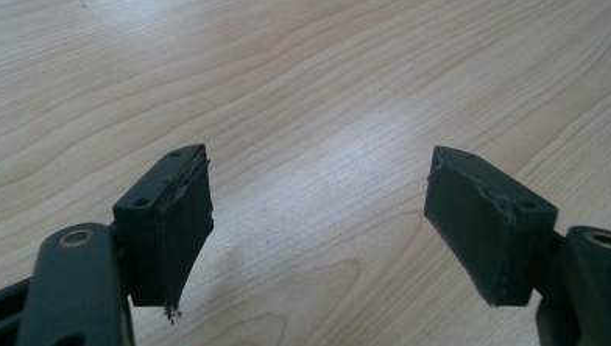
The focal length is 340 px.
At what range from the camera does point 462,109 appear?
0.190 meters

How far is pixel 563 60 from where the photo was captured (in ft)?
0.721

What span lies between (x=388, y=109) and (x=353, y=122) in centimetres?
2.3

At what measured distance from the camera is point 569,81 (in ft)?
0.690

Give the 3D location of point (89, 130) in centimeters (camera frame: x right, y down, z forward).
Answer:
(-10.3, -2.0, 15.8)

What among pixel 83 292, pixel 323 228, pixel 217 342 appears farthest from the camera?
pixel 323 228

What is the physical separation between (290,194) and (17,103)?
5.54 inches

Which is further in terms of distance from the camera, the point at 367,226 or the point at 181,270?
the point at 367,226

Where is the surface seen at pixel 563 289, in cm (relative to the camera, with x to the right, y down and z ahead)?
(4.9, 2.2, 6.5)

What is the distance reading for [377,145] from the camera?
0.172m

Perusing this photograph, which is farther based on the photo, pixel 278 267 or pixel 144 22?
pixel 144 22

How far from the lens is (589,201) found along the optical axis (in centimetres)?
17.0

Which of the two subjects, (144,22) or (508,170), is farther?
(144,22)

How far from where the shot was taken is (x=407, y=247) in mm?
149

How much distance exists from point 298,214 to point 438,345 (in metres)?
0.076

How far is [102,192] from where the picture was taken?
145 millimetres

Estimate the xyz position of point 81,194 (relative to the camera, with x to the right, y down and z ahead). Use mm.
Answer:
(-97, 9, 143)

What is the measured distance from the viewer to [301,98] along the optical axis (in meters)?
0.181

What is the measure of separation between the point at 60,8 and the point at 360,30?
18.0 centimetres

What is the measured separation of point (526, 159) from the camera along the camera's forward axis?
7.02 inches

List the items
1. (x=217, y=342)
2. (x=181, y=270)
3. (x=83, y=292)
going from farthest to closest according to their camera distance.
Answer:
1. (x=217, y=342)
2. (x=181, y=270)
3. (x=83, y=292)

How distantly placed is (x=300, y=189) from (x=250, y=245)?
0.034 m

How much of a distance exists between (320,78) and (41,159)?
0.464 feet
